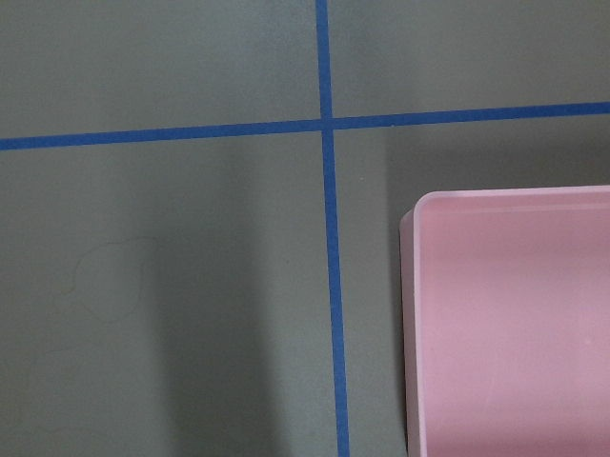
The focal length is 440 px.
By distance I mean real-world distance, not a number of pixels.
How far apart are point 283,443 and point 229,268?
158mm

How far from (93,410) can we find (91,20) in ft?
1.13

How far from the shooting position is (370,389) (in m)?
0.38

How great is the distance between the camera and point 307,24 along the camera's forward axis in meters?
0.38

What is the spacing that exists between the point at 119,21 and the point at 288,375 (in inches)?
13.48

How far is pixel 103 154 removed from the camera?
38.6 cm

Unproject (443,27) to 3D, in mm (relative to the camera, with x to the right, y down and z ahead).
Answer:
(117, -171, 376)

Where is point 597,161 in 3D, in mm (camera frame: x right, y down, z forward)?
(245, -56, 371)

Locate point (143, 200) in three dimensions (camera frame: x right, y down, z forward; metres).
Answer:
(-0.142, -0.023, 0.385)

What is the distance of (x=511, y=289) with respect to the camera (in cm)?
37.0

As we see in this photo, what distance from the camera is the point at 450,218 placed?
0.37 metres

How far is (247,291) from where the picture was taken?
38.2 cm

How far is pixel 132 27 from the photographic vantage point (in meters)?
0.39

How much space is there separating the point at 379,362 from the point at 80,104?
1.128 feet

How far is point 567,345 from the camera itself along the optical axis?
1.208 ft

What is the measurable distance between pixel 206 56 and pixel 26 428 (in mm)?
365

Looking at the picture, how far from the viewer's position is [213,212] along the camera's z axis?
38.3 cm

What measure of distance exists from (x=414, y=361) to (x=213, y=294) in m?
0.18
